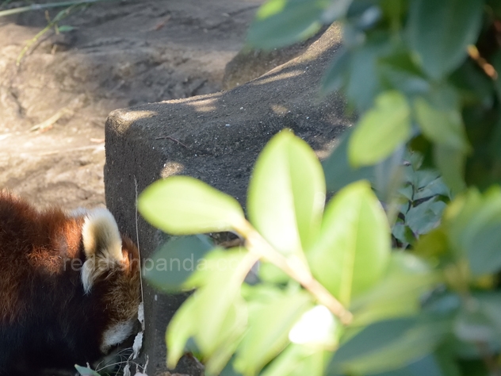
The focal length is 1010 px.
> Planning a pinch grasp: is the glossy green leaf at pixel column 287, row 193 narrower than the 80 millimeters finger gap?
yes
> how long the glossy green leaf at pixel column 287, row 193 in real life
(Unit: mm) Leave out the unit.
74
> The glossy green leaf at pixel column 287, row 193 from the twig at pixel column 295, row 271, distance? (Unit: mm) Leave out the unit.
47
